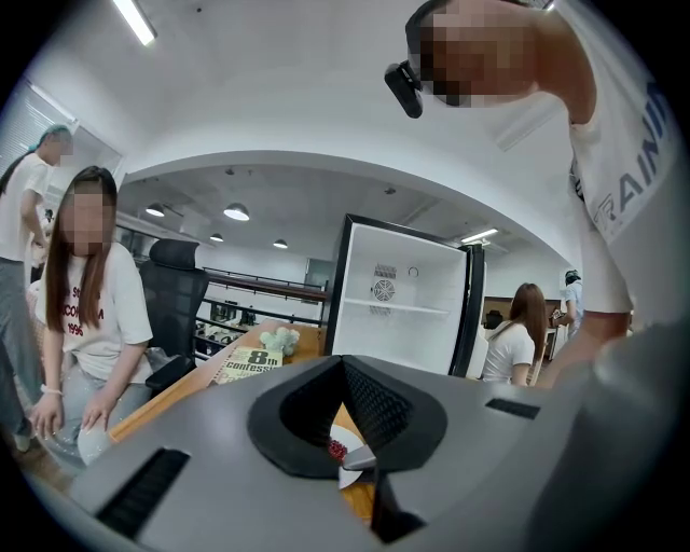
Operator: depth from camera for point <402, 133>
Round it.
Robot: Roughly 135 centimetres
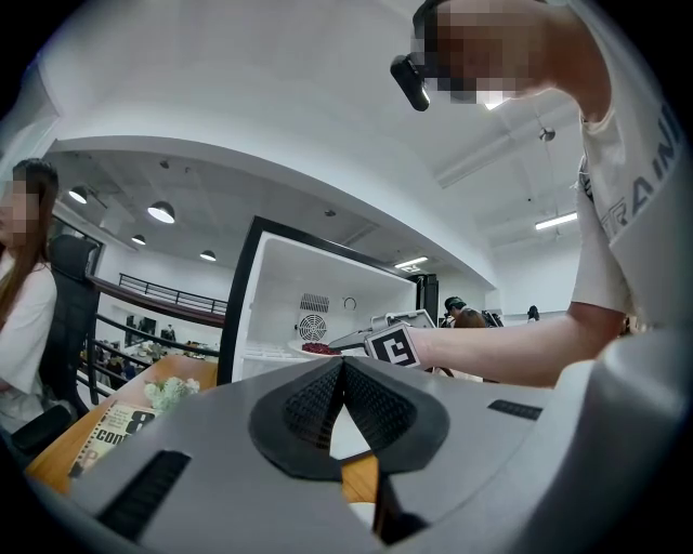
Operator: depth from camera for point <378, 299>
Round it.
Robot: Roughly 48 centimetres
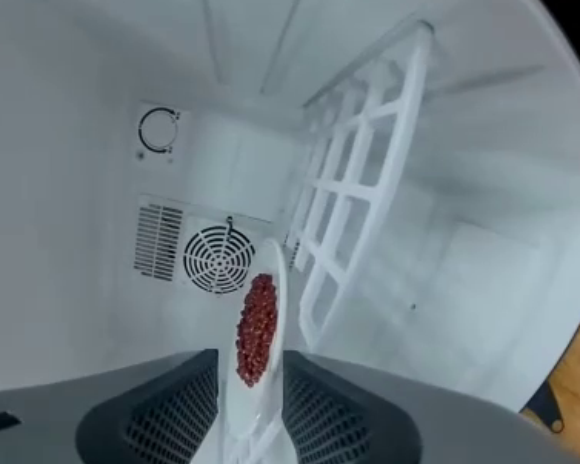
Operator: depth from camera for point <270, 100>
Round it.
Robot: Roughly 18 centimetres
